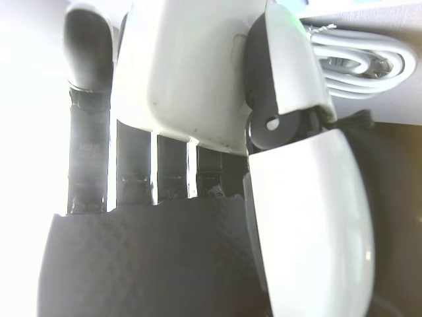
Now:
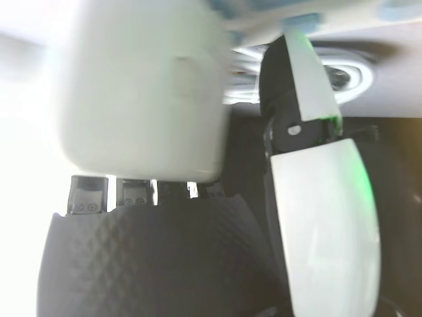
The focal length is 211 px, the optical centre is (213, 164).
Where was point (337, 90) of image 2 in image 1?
[377, 78]
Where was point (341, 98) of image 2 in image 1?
[378, 87]
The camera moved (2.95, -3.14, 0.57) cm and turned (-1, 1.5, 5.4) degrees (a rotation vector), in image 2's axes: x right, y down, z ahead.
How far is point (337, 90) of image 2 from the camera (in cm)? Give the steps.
Match in image 1: (377, 78)
Lens distortion: too large to triangulate
Estimated depth ≈ 19.2 cm
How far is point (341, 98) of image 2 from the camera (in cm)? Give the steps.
Match in image 1: (378, 87)
Lens distortion: too large to triangulate
Estimated depth ≈ 19.3 cm
